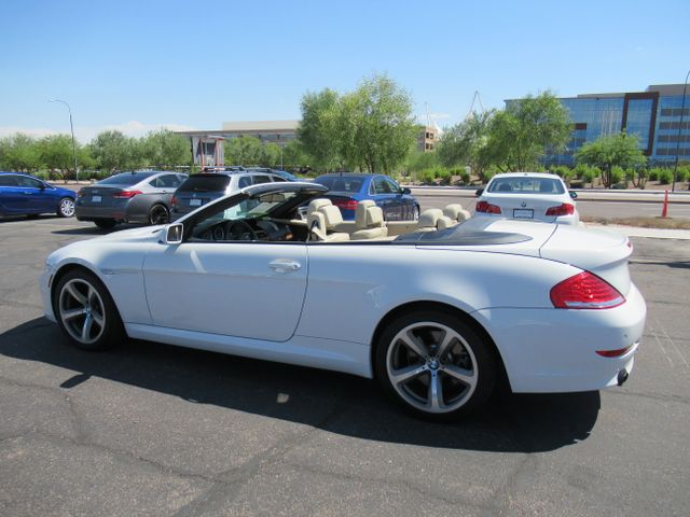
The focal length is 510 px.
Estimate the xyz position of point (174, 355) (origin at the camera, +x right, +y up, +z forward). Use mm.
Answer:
(-1445, -825, 4344)

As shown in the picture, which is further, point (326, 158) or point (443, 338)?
point (326, 158)

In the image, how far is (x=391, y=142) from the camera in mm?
31406

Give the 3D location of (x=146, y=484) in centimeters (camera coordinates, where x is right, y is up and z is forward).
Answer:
(-99, -112, 255)

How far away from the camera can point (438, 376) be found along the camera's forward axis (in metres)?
3.14

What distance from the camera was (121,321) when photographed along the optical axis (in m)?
4.25

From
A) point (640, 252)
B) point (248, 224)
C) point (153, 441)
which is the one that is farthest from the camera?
point (640, 252)

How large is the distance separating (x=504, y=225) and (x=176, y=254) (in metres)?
2.44

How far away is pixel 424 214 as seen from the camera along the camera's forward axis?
426 centimetres

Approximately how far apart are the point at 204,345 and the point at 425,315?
1.73 m

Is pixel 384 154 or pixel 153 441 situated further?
pixel 384 154

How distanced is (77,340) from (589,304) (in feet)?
13.0

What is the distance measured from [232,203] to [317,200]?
918 mm

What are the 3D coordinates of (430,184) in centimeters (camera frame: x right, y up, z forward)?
(1036, 893, 6212)

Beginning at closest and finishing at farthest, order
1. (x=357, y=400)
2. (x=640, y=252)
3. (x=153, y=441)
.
(x=153, y=441) → (x=357, y=400) → (x=640, y=252)

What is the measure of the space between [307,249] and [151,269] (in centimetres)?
134

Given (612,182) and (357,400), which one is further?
(612,182)

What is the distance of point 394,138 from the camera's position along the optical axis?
103 ft

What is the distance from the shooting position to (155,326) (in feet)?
13.2

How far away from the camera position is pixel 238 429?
3.10 m

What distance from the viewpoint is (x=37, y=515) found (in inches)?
91.4

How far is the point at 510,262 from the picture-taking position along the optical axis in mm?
2930

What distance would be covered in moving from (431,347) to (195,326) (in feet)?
5.86
